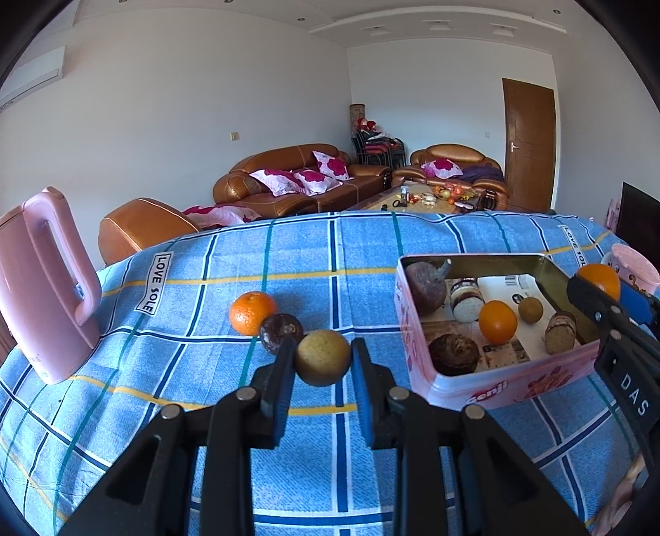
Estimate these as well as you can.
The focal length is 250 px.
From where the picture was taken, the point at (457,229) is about 11.2 inches away.
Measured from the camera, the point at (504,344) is 7.1 inches away.
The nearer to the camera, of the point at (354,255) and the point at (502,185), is the point at (354,255).
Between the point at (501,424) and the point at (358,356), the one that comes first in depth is the point at (358,356).
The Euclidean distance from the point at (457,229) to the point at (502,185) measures 121.9 inches.
